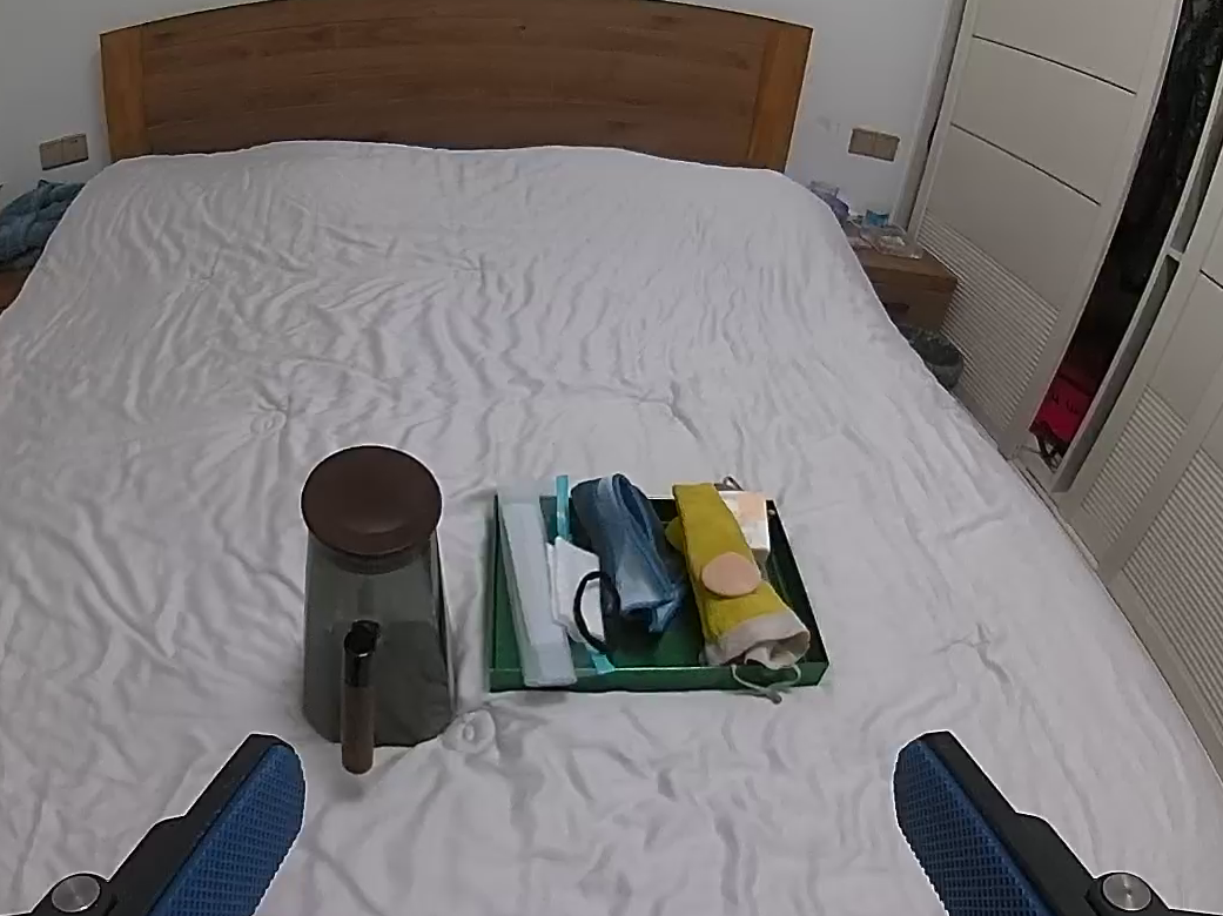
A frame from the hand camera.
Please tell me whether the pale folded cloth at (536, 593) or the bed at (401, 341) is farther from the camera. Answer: bed
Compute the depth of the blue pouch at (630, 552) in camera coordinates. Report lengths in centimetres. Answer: 64.4
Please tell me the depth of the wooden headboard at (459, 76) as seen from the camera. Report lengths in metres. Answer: 1.481
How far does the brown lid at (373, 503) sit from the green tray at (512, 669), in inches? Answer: 8.2
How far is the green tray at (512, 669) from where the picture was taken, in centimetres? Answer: 57.4
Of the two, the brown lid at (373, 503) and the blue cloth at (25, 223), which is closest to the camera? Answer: brown lid
